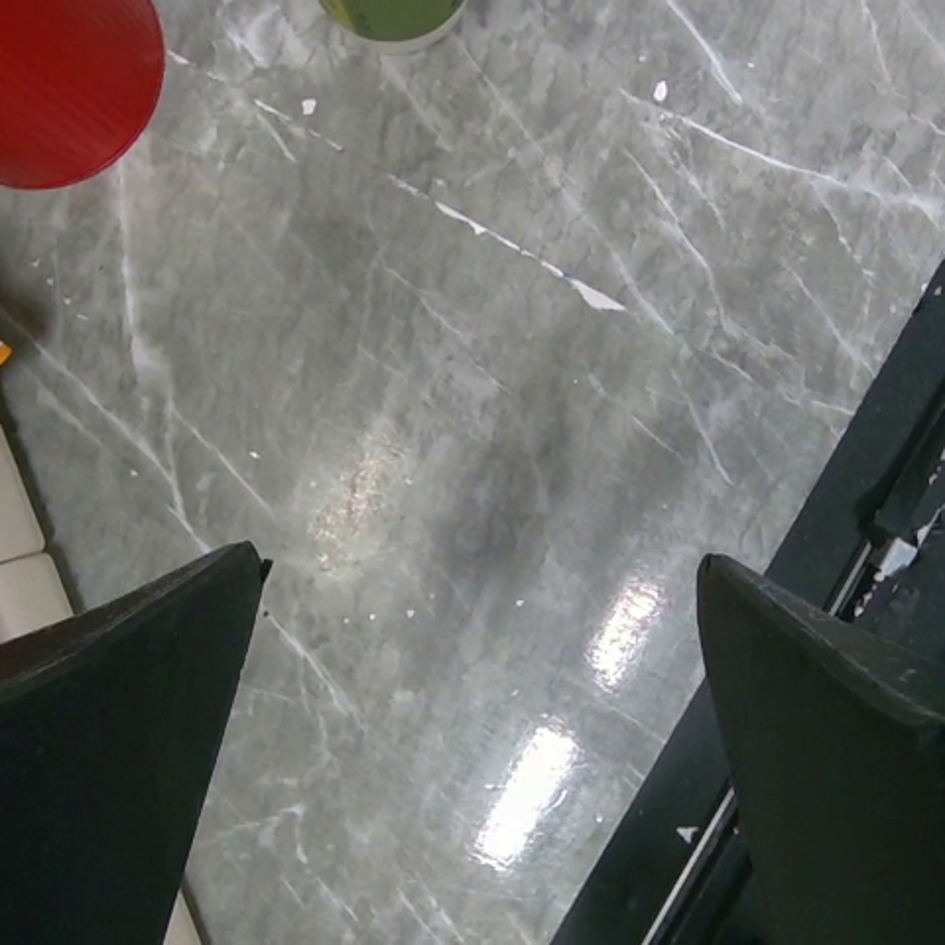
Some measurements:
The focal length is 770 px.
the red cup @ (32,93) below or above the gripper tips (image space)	above
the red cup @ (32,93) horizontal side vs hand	left
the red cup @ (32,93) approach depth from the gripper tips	182 millimeters
